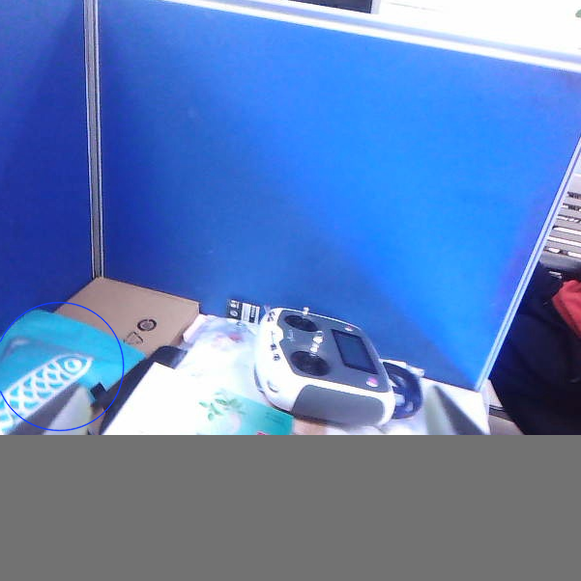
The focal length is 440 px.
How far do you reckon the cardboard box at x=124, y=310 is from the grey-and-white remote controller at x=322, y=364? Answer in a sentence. That's roughly 30.6 cm.
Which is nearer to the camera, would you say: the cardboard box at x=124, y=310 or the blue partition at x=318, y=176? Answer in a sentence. The blue partition is the nearer one.
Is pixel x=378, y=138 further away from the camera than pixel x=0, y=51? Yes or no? Yes.
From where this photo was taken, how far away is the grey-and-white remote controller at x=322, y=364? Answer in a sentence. That's 49.3 cm.
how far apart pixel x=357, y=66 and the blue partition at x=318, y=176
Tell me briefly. About 13.6 cm.
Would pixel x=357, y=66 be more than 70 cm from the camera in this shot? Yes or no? No.
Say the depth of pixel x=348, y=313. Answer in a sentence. The depth is 61.4 cm.
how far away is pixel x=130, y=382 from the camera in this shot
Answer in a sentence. It's 45.1 cm away.
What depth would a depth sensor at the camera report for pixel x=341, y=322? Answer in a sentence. It's 60.7 cm away.
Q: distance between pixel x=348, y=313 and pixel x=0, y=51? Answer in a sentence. My estimate is 50.1 cm.
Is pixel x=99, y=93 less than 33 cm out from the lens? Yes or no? No.
